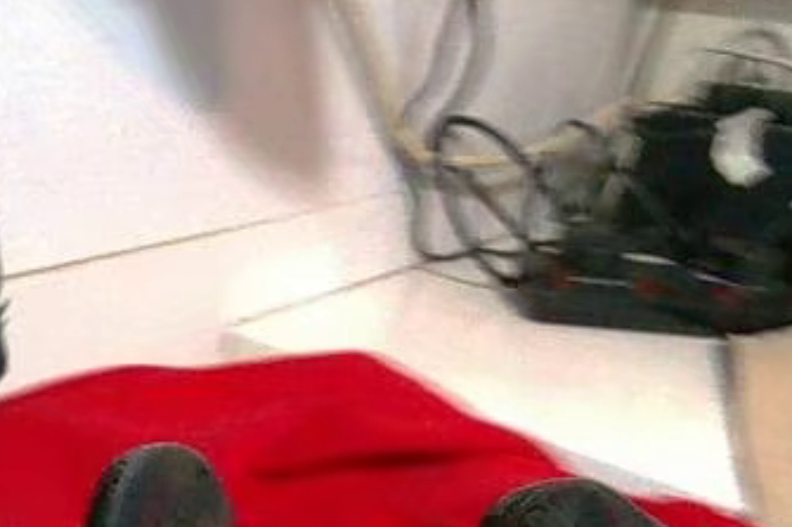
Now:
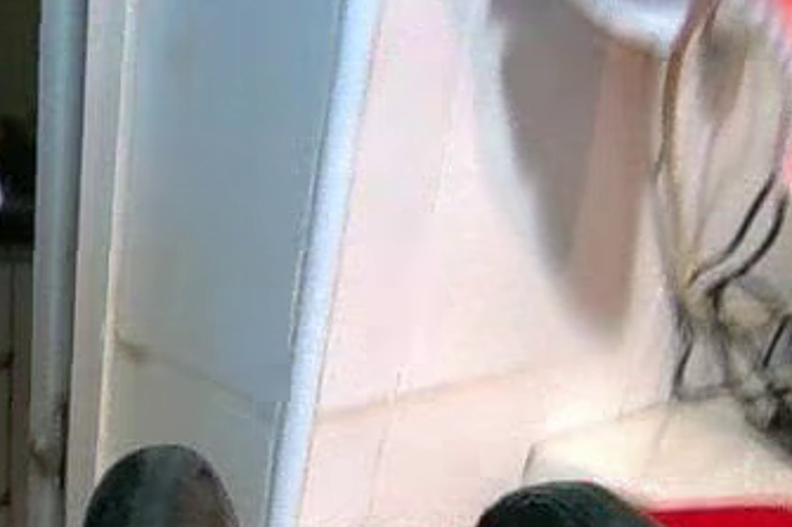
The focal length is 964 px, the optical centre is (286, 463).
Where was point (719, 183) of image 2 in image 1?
[418, 8]
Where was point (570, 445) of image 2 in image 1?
[287, 320]
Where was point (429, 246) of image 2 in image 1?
[9, 79]
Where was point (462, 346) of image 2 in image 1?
[97, 207]
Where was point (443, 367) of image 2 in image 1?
[75, 235]
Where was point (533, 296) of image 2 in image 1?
[188, 143]
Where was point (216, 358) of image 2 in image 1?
out of view
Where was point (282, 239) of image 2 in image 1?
out of view
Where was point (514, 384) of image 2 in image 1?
[188, 252]
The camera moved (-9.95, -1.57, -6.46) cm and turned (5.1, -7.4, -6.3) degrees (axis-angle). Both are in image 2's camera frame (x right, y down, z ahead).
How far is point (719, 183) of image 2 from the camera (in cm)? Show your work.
In image 1: (418, 8)
Lens distortion: small
With the camera's turn undone = (418, 8) rotated by (-5.1, 7.4, 6.3) degrees = (585, 121)
Disparity in x = 585 - 719 = -134 px
Pixels from centre = 585 - 286 = 299 px
Depth = (focal length * move right - pixels from centre * move ahead) / disparity = (964 * (-9.95) - 299 * (-6.46)) / (-134) = (-9591.8 - (-1931.54)) / (-134) = -7660.26 / (-134) = 57.2 cm
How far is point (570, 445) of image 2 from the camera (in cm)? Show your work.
In image 1: (287, 320)
Lens distortion: small
With the camera's turn undone = (287, 320) rotated by (-5.1, 7.4, 6.3) degrees = (423, 414)
Disparity in x = 423 - 570 = -147 px
Pixels from centre = 423 - 286 = 137 px
Depth = (focal length * move right - pixels from centre * move ahead) / disparity = (964 * (-9.95) - 137 * (-6.46)) / (-147) = (-9591.8 - (-885.02)) / (-147) = -8706.78 / (-147) = 59.2 cm
